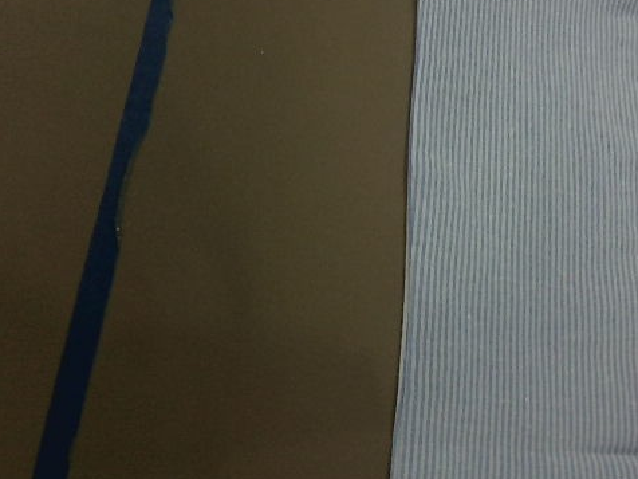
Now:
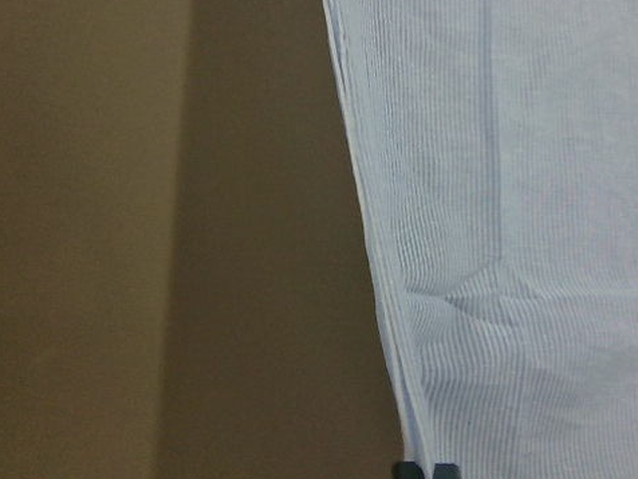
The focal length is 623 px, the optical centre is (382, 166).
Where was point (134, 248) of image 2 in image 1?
[346, 388]
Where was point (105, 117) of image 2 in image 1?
[315, 241]
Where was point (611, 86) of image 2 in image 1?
out of view
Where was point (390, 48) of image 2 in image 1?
[599, 164]
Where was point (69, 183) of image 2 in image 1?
[280, 313]
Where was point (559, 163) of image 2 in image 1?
out of view
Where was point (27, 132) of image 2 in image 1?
[240, 257]
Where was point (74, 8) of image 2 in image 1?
[284, 127]
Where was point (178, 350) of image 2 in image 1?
out of view
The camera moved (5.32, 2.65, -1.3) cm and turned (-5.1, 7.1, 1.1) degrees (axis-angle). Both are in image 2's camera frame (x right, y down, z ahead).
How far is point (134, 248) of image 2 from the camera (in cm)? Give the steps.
Match in image 1: (346, 388)
Lens distortion: small
Without the rotation = (346, 388) rotated by (5.1, -7.1, -1.1) degrees = (273, 331)
Parallax in x = 273 - 134 = 139 px
Pixels from centre = 273 - 382 = -109 px
Depth = (focal length * move right - pixels from centre * move ahead) / parallax = (623 * 5.32 - (-109) * (-1.3)) / 139 = (3314.36 - 141.7) / 139 = 3172.66 / 139 = 22.8 cm
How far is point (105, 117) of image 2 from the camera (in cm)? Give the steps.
Match in image 1: (315, 241)
Lens distortion: small
Without the rotation = (315, 241) rotated by (5.1, -7.1, -1.1) degrees = (237, 188)
Parallax in x = 237 - 105 = 132 px
Pixels from centre = 237 - 382 = -145 px
Depth = (focal length * move right - pixels from centre * move ahead) / parallax = (623 * 5.32 - (-145) * (-1.3)) / 132 = (3314.36 - 188.5) / 132 = 3125.86 / 132 = 23.7 cm
